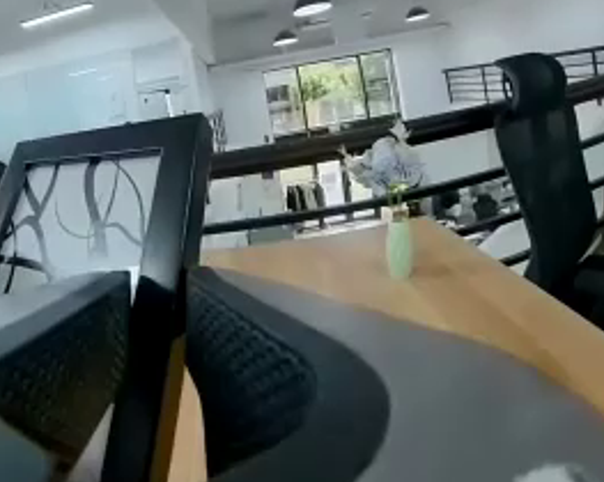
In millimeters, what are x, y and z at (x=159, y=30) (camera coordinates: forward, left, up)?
(3993, 1898, 2921)

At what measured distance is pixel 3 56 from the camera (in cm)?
343.9

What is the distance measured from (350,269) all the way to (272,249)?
216 mm

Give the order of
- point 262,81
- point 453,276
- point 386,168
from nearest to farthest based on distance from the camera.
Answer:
point 386,168
point 453,276
point 262,81

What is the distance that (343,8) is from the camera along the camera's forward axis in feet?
18.201

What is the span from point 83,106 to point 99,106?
25.9 cm

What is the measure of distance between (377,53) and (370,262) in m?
6.427

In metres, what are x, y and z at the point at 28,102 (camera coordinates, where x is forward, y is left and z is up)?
(3.785, 4.004, 1.840)

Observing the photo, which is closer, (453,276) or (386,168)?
(386,168)

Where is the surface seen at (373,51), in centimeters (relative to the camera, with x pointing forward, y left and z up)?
(605.5, -152.1, 334.5)

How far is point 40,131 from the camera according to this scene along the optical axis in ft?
13.030

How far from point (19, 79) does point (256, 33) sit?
4.285 m

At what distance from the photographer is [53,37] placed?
3573mm

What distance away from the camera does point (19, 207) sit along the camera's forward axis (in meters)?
0.114

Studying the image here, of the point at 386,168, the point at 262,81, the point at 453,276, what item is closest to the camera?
the point at 386,168

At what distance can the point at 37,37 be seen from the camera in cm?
345.1

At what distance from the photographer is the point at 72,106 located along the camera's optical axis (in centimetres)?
400.0

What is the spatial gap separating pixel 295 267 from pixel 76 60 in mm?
5048

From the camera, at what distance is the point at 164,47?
161.90 inches

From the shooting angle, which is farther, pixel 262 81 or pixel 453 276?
pixel 262 81

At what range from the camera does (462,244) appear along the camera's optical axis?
82.0 cm

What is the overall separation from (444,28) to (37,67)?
24.355 feet
